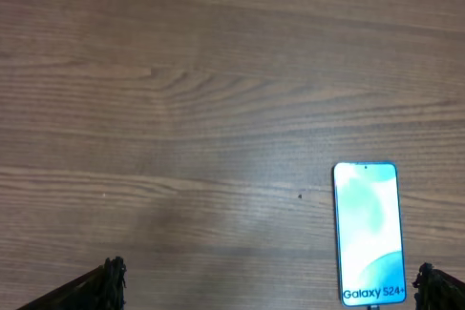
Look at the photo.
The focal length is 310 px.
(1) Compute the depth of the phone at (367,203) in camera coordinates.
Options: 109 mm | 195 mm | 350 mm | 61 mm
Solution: 350 mm
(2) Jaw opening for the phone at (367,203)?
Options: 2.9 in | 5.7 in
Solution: 2.9 in
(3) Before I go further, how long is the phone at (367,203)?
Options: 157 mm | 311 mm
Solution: 157 mm
